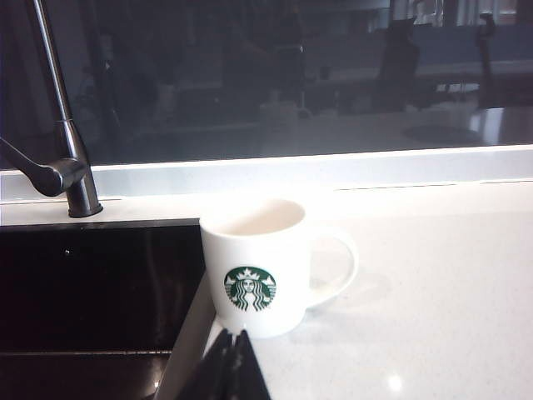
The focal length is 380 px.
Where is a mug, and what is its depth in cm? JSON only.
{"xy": [256, 242], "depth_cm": 26.0}
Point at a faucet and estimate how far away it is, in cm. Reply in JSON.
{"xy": [69, 174], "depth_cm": 52.3}
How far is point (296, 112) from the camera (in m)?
0.606
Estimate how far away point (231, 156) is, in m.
0.634
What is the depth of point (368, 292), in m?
0.344
